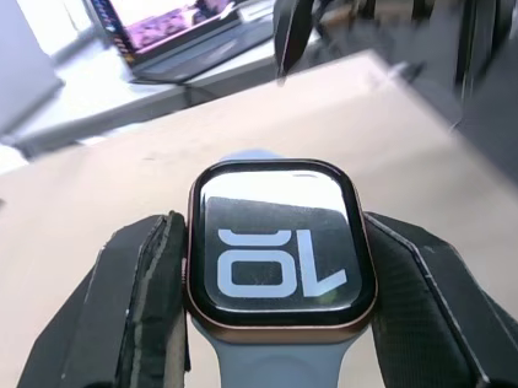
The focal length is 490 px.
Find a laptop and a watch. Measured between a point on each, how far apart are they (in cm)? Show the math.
Laptop: pixel (166, 11), depth ≈ 115.7 cm
Watch: pixel (281, 294), depth ≈ 8.3 cm
Difference in the image plane ≈ 48.6 cm
Depth difference = 115.7 − 8.3 = 107.4 cm
Straight-line distance = √(difference in the image plane² + depth difference²) = √(48.6² + 107.4²) = 117.9 cm
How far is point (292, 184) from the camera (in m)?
0.103
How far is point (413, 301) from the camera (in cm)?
7.4
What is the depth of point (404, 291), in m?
0.077
